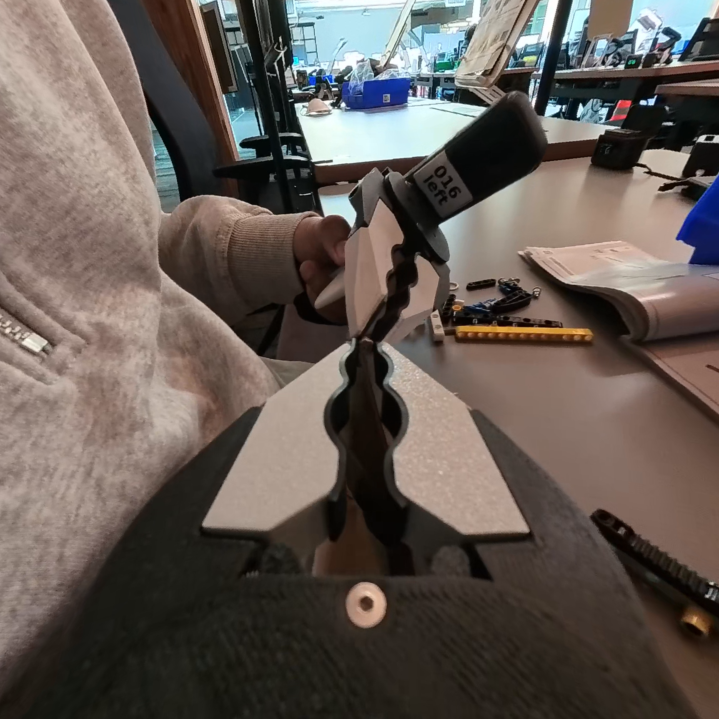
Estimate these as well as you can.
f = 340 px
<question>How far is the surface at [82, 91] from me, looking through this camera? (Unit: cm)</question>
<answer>16.5 cm</answer>
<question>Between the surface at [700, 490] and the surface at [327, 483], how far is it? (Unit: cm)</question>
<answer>20.4 cm</answer>
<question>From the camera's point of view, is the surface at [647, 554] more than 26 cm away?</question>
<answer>no</answer>
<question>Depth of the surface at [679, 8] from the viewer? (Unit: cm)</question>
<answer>455.9 cm</answer>
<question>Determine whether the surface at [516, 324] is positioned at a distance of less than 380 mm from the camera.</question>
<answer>yes</answer>
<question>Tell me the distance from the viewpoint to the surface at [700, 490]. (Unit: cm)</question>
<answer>16.2 cm</answer>
